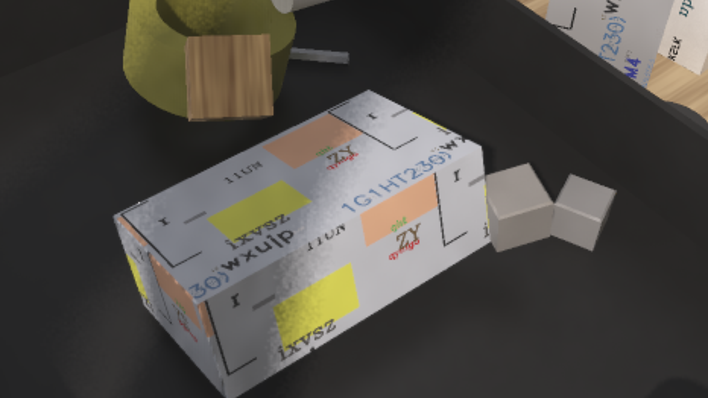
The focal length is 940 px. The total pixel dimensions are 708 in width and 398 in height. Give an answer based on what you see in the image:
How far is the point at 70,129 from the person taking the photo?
61.9 centimetres

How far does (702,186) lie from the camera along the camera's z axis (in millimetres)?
541

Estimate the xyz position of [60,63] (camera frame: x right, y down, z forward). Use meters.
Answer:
(-0.212, -0.098, 0.665)

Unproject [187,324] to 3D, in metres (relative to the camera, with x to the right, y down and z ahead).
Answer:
(-0.080, 0.060, 0.451)

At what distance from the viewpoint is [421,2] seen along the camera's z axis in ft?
2.233

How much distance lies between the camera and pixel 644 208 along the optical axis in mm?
584

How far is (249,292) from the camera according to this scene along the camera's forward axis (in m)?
0.433

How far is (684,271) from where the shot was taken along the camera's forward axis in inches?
21.77

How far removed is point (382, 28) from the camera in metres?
0.698

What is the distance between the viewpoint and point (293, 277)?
0.445 m

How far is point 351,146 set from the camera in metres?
0.507

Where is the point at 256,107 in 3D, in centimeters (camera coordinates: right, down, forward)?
(-5.5, -5.2, 52.5)
